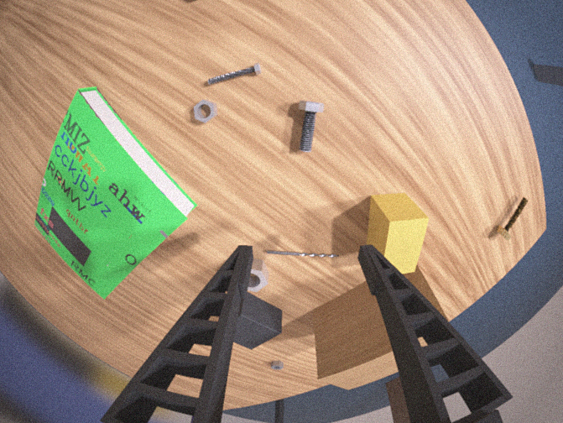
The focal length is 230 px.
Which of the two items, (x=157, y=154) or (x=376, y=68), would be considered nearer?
(x=376, y=68)

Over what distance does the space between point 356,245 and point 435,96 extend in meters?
0.129

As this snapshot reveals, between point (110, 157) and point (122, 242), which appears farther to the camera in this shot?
point (122, 242)

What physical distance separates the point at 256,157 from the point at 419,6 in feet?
0.512

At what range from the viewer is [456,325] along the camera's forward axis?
149.8 cm

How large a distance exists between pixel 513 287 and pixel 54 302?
9.597 feet

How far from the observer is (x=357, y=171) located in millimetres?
146

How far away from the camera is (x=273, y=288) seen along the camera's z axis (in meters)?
0.200

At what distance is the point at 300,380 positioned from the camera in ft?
1.044

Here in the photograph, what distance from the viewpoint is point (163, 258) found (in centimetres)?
18.9

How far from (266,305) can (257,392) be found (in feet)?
1.048

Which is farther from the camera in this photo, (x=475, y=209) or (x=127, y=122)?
(x=475, y=209)

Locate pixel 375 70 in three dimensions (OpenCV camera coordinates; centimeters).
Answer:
(5.7, -8.7, 11.4)

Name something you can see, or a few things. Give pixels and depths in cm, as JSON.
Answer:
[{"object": "bolt", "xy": [309, 123], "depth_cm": 12.4}, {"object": "nut", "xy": [262, 273], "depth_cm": 17.3}, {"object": "block", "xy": [397, 229], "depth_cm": 12.4}]

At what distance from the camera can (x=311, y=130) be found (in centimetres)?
12.7

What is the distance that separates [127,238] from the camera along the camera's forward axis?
0.154 m

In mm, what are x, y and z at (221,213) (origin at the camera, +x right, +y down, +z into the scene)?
(-44, 1, 165)

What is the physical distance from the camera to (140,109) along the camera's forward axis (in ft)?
0.417
